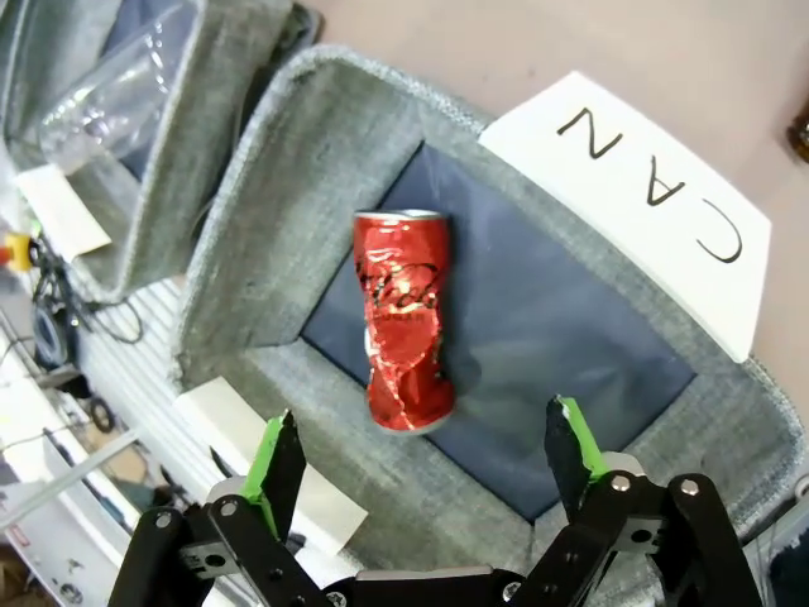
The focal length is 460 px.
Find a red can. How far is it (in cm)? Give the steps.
Position in the image: (405, 326)
Endpoints: (400, 212), (409, 432)
Size in pixels = √((409 - 400)² + (432 - 212)²) = 220 px
True size ≈ 12.3 cm
Distance from the camera = focal length × true size / size in pixels = 460 × 12.3 / 220 = 25.7 cm
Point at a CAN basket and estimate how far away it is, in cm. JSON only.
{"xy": [245, 240], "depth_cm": 24.8}
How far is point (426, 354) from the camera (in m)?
0.254
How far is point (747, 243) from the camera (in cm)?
15.9
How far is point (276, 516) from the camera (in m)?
0.113
